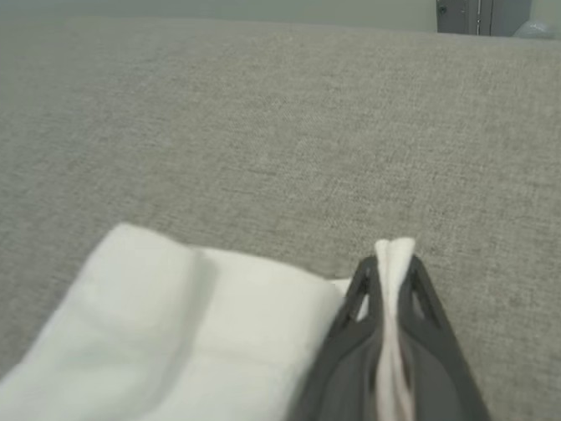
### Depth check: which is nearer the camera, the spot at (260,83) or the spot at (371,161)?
The spot at (371,161)

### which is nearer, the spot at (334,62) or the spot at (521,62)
The spot at (521,62)

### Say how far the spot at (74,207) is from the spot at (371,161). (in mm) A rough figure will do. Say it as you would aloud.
One hundred three millimetres

